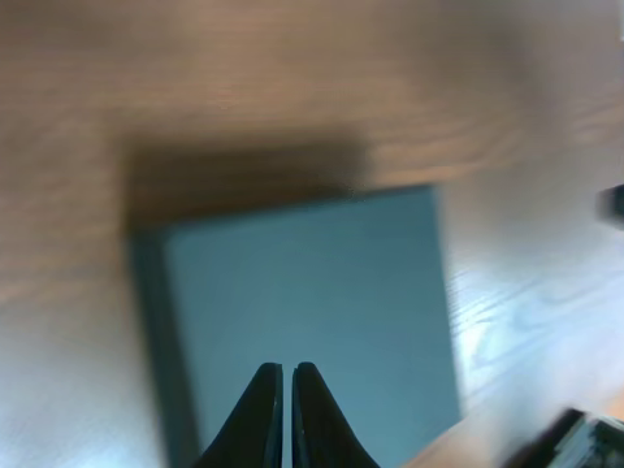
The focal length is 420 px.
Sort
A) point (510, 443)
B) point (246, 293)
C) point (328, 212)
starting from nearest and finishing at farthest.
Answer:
point (246, 293) → point (328, 212) → point (510, 443)

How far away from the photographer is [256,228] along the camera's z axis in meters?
0.22

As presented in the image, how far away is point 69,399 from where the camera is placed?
0.785 feet

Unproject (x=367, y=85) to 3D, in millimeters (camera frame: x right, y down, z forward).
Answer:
(50, -136, 388)

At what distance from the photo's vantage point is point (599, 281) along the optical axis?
0.73 meters

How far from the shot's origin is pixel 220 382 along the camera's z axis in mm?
208

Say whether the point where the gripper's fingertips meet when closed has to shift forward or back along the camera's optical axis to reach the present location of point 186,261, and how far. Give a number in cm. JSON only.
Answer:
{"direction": "forward", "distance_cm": 10.2}

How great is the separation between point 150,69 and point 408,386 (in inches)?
10.77

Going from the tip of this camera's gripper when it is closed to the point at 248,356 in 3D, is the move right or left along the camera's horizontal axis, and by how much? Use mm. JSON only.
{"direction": "left", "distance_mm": 26}

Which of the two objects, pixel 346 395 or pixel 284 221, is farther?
pixel 346 395

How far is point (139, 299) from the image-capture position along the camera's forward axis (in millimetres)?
264

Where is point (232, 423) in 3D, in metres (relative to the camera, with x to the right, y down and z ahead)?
(-0.013, 0.030, 0.065)

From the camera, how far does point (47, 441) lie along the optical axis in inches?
9.15

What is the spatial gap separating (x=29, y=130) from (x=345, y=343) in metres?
0.22

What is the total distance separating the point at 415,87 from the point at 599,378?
24.58 inches

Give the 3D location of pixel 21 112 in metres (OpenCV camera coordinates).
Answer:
(-0.161, -0.067, 0.222)

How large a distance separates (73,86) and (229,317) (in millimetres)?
165

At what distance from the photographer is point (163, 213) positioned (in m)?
0.27

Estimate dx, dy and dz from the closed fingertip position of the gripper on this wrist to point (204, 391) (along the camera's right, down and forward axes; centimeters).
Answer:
(-4.5, 4.3, 10.8)

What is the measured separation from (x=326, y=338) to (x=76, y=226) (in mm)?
162

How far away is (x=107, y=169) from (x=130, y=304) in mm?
86

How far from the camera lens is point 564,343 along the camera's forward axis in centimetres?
64.8

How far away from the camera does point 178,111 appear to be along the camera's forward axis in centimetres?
27.9

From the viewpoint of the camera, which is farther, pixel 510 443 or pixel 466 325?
pixel 510 443

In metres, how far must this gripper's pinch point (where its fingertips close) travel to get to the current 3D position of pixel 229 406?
0.13

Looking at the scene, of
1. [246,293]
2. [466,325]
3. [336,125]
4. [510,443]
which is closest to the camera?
[246,293]

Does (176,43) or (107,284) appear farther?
(176,43)
